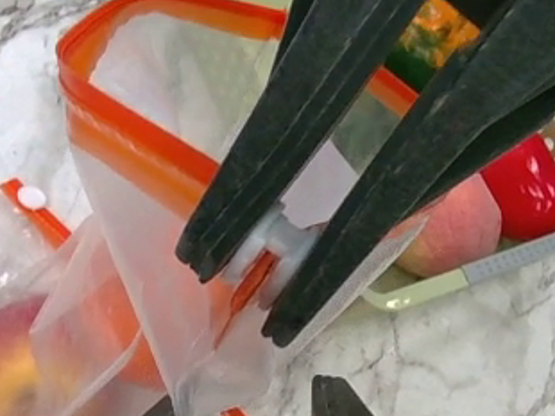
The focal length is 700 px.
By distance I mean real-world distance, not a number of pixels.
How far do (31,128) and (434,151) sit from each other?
1.219 feet

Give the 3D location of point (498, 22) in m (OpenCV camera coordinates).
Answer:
(0.028, -0.023, 0.093)

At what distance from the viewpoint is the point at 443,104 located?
0.317ft

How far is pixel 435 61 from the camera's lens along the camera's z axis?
0.439 meters

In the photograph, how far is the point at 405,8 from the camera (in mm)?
96

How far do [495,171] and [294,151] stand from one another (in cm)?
38.2

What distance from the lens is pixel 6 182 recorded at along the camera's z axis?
1.338 feet

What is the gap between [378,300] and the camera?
1.158ft

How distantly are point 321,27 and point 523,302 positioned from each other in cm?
43.3

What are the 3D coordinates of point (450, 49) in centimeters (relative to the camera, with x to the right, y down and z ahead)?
(10.5, -9.5, 44.1)

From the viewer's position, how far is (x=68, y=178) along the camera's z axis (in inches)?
16.58

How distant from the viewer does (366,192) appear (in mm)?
102

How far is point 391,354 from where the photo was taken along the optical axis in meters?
0.436

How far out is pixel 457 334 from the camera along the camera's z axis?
1.506 ft

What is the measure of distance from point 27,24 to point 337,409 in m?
0.409

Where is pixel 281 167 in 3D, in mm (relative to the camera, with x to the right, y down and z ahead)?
(1, -6, 106)
